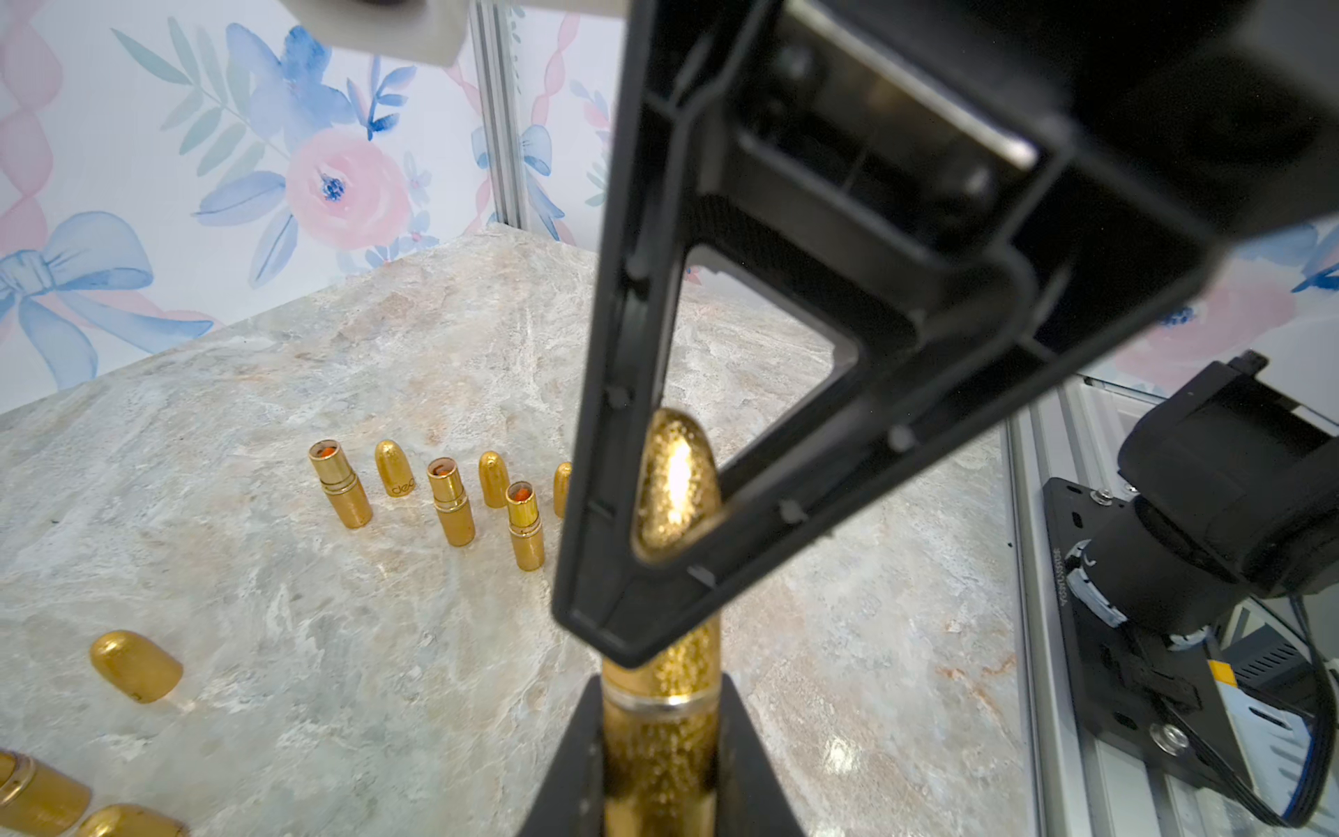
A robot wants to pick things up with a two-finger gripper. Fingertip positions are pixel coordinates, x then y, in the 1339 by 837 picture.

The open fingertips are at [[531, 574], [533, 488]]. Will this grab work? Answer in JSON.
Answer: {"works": true}

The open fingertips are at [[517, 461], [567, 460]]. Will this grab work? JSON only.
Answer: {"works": false, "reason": "misses"}

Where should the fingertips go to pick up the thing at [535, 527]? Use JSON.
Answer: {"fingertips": [[491, 537], [559, 521]]}

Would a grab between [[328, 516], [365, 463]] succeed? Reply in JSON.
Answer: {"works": true}

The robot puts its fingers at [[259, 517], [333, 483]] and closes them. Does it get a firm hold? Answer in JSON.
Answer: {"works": false, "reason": "finger_hits_object"}

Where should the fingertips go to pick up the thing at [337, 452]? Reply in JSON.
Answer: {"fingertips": [[308, 504], [377, 472]]}

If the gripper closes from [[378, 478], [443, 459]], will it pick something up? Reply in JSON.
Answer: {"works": false, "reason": "misses"}

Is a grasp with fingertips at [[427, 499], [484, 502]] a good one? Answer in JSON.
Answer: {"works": true}

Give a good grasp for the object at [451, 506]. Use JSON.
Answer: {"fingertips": [[417, 518], [484, 494]]}

